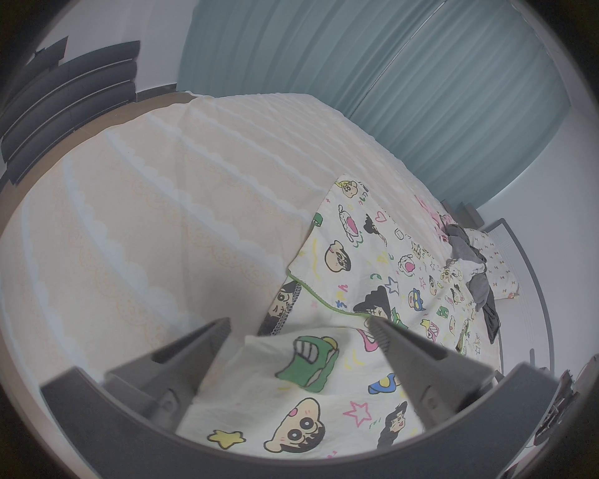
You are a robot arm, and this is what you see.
### Depth reading at the spot at pixel (x=343, y=229)?
a) 8.6 inches
b) 16.3 inches
c) 58.2 inches
d) 30.8 inches
a)

### Judging by depth only, is the spot at pixel (x=364, y=172) nearer to the viewer than the spot at pixel (x=318, y=274)?
a) Yes
b) No
b)

### In this image, which is closer: the spot at pixel (x=405, y=128) or the spot at pixel (x=355, y=254)?
a) the spot at pixel (x=405, y=128)
b) the spot at pixel (x=355, y=254)
b)

### From the camera, how far is the spot at pixel (x=265, y=168)?
a) 8.5 inches
b) 15.6 inches
c) 28.5 inches
a)

### Find the depth of the spot at pixel (x=433, y=138).
a) 17.0 inches
b) 25.3 inches
c) 37.7 inches
c)

